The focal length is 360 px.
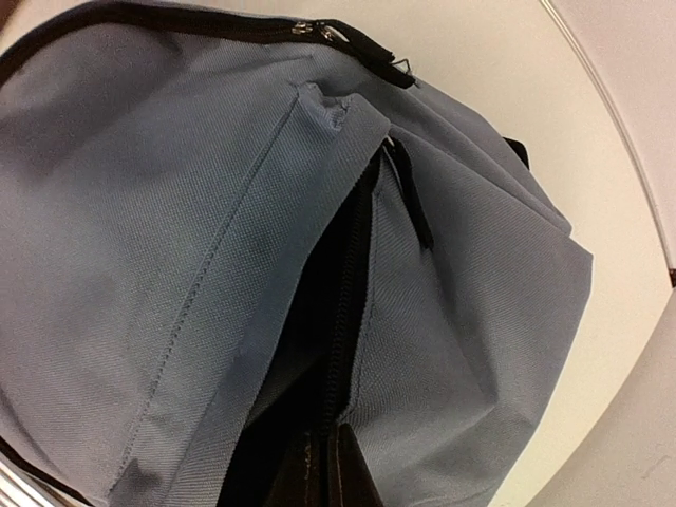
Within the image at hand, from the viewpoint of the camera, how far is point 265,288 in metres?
0.13

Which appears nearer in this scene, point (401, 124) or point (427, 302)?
point (427, 302)

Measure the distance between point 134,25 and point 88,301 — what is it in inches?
5.77

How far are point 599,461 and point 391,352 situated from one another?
0.47 metres

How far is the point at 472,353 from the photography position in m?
0.15

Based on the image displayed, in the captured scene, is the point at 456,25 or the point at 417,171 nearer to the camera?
the point at 417,171

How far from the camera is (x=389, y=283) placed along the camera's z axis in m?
0.14

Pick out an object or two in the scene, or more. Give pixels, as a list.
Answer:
- dark slit [333, 317]

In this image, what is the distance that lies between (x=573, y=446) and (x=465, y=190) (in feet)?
1.44

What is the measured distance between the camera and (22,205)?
0.13m

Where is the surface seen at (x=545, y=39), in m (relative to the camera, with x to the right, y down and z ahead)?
(0.228, -0.228, 0.293)

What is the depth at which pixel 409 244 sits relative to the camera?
0.16m

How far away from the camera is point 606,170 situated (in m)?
0.33

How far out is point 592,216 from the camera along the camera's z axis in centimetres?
32.5

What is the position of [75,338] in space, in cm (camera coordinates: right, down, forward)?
(-11.0, 3.6, 12.8)

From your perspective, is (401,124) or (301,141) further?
(401,124)

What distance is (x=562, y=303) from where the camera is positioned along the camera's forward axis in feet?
0.53

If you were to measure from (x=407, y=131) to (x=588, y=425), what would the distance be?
0.47 metres
